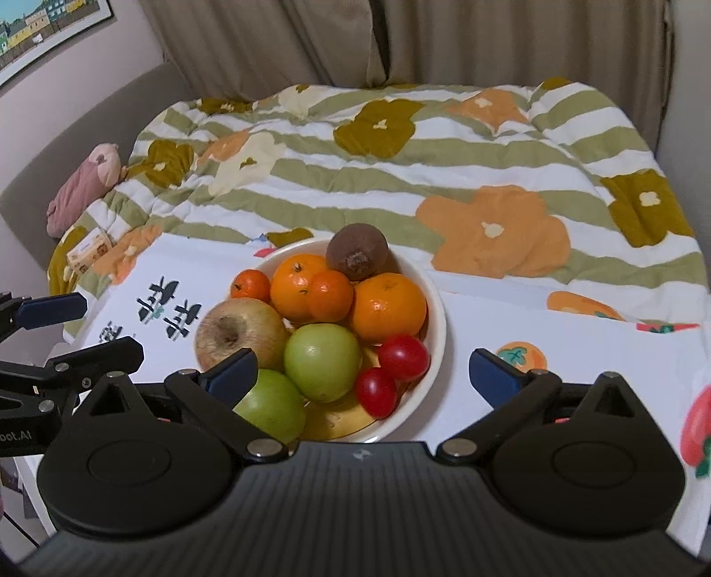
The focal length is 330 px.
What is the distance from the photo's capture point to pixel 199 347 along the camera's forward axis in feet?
0.705

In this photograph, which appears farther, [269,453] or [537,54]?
[537,54]

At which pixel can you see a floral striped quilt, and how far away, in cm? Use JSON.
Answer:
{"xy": [400, 169], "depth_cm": 71.7}

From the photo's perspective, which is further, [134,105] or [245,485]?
[134,105]

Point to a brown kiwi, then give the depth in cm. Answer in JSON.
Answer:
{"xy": [358, 258], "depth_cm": 23.4}

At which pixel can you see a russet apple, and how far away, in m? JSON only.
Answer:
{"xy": [238, 331], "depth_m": 0.219}

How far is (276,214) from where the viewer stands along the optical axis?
2.426 feet

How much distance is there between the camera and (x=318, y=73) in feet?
3.791

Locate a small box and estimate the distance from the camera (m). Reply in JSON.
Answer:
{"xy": [89, 255], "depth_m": 0.740}

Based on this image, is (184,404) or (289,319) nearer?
(184,404)

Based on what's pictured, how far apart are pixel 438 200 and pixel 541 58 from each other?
0.778 metres

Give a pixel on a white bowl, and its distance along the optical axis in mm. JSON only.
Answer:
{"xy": [438, 311], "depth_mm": 231}

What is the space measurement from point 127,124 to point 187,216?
72.6 centimetres

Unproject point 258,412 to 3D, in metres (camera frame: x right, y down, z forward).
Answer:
(-0.058, 0.081, 0.173)

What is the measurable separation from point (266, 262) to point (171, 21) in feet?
5.378

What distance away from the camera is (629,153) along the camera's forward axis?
549 millimetres

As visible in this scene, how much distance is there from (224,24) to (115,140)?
687 millimetres

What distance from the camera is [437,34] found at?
0.898m

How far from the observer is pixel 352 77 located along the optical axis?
3.416 feet

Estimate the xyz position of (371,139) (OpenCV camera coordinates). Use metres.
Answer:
(0.031, -0.345, 0.809)

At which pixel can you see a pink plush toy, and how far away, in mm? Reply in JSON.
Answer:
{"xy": [85, 187], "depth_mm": 826}

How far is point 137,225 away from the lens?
87.6 cm

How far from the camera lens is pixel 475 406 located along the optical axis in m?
0.212
